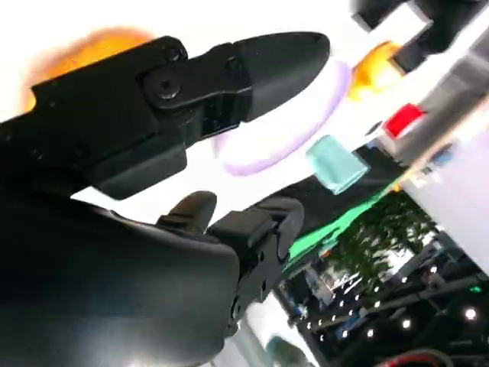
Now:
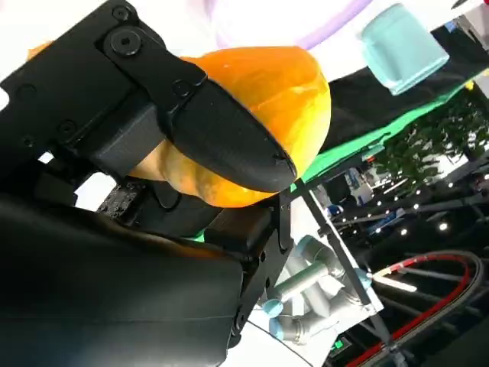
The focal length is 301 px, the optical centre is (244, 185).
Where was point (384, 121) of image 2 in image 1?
[333, 218]
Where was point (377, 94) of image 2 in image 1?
[324, 195]
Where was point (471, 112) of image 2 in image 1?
[403, 211]
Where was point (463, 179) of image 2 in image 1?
[413, 273]
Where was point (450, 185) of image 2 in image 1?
[403, 280]
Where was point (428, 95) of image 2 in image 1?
[363, 196]
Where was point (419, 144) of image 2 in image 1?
[367, 241]
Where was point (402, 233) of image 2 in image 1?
[368, 335]
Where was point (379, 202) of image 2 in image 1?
[341, 303]
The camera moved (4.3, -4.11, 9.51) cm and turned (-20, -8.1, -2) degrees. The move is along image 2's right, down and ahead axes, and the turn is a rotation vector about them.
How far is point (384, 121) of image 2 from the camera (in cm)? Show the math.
Match in image 1: (333, 218)
Lens distortion: small
Corrected for the turn = (333, 218) rotated by (20, 8.1, 2) degrees = (385, 114)
Shift in y = 114 - 121 = -7 px, too small to triangulate
Depth by eye ≈ 87.4 cm
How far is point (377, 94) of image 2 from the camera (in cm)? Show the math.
Match in image 1: (324, 195)
Lens distortion: small
Corrected for the turn = (324, 195) rotated by (20, 8.1, 2) degrees = (379, 88)
Shift in y = 88 - 94 = -6 px, too small to triangulate
Depth by eye ≈ 88.4 cm
